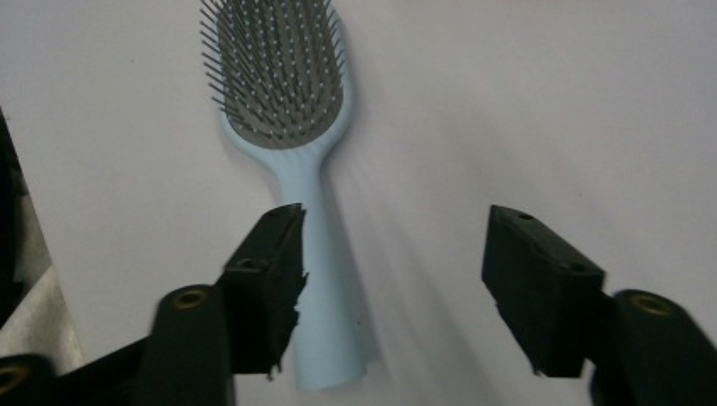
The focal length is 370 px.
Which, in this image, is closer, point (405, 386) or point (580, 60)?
point (405, 386)

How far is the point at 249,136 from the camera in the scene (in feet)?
0.60

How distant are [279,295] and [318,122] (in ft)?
0.41

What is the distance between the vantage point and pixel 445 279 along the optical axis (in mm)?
184

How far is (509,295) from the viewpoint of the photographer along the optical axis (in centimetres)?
8.7

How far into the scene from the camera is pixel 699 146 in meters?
0.20

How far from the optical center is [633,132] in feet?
0.67

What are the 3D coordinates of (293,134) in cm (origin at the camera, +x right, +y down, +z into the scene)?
(-3.2, -3.4, 18.3)

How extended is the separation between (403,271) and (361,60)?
126 millimetres

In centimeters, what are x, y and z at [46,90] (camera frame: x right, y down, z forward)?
(-18.2, -6.6, 21.4)

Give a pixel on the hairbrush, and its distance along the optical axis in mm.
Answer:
[288,153], 181 mm

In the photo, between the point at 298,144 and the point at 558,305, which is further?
the point at 298,144

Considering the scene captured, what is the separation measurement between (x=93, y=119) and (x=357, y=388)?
0.21m

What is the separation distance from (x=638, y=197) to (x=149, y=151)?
0.877 ft

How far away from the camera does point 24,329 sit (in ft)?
0.61

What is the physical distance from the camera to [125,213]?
19.4cm

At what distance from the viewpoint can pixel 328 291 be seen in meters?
0.17

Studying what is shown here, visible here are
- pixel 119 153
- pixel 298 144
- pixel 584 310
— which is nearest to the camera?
pixel 584 310
